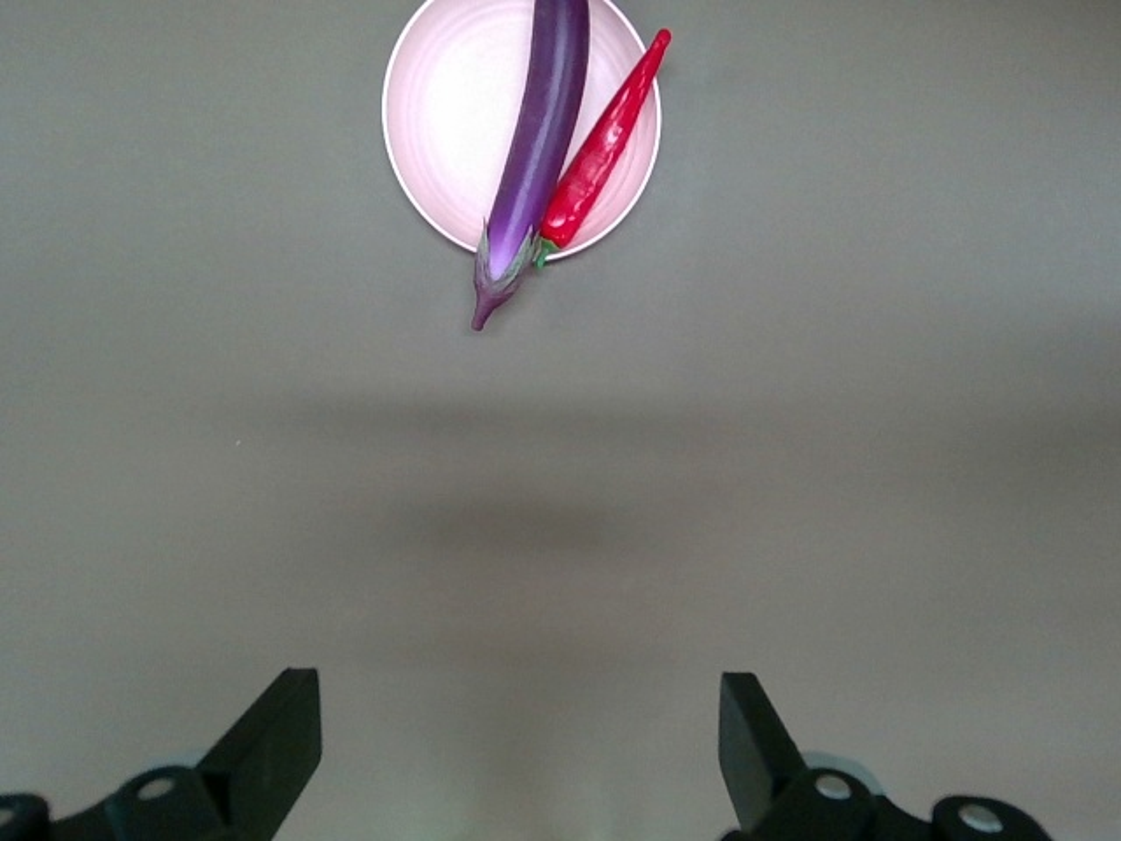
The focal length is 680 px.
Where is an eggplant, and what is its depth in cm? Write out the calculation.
Position in the image: (550, 97)
Endpoints: (507, 159), (560, 172)
Size in the image = √((560 - 507)² + (172 - 159)²) = 55 px
Physical size ≈ 3.7 cm
Distance from the camera = focal length × physical size / size in the image = 680 × 3.7 / 55 = 45.7 cm
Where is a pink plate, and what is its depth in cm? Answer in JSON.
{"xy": [461, 53], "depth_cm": 48.7}
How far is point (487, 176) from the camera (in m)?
0.507
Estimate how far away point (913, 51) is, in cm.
50.9
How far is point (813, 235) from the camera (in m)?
0.536
